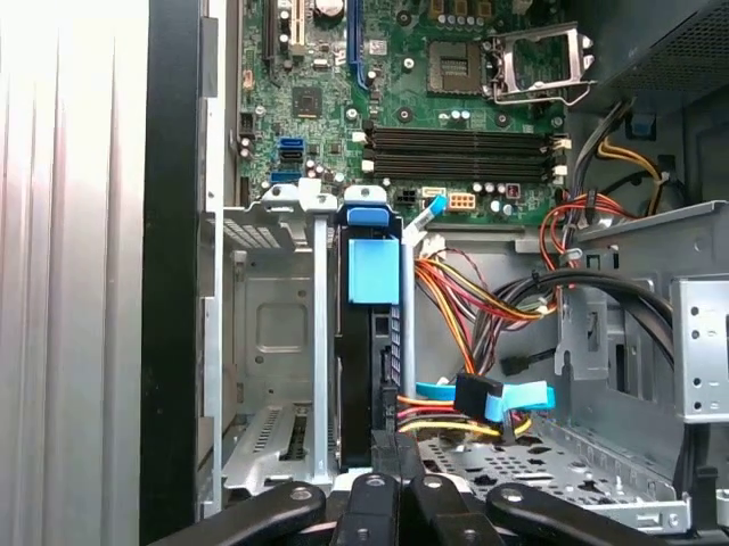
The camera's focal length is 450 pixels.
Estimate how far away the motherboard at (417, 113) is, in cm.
33.4
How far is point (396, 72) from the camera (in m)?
0.33
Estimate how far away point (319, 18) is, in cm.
33.0
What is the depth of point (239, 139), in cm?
31.6
